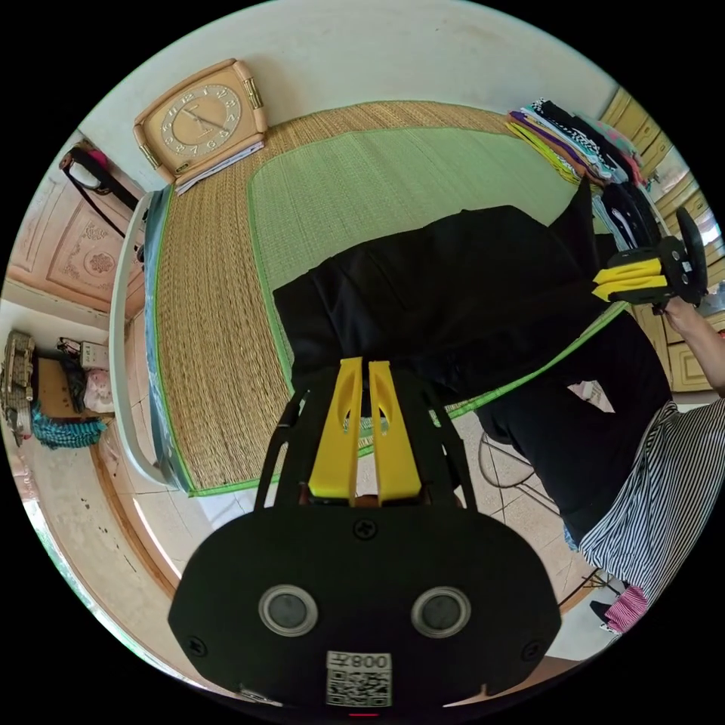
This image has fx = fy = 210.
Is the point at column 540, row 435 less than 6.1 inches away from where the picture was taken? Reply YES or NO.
NO.
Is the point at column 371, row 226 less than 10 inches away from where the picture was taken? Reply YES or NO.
NO.
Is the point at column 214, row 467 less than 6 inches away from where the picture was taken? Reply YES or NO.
NO.
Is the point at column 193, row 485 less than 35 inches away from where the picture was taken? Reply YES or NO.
YES.
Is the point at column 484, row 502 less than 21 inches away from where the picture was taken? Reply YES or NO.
NO.
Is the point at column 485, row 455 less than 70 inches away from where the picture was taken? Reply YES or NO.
YES.
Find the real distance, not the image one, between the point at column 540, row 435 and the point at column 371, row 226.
Approx. 24.3 inches.
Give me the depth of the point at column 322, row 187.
Approx. 17.5 inches.
